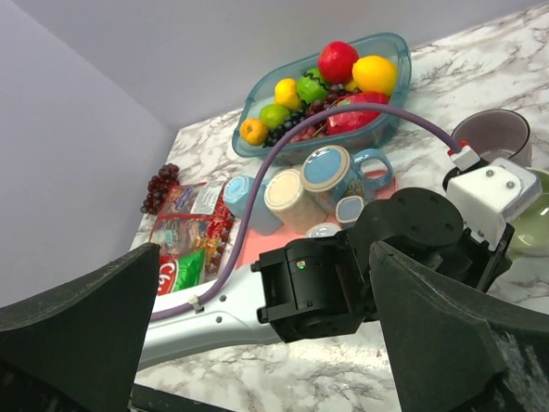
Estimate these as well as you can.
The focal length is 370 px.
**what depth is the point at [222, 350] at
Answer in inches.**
24.7

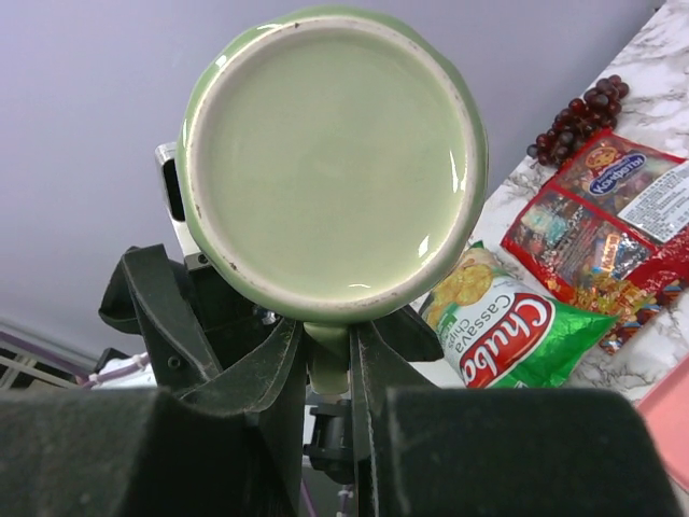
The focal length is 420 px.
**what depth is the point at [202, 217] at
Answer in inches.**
4.0

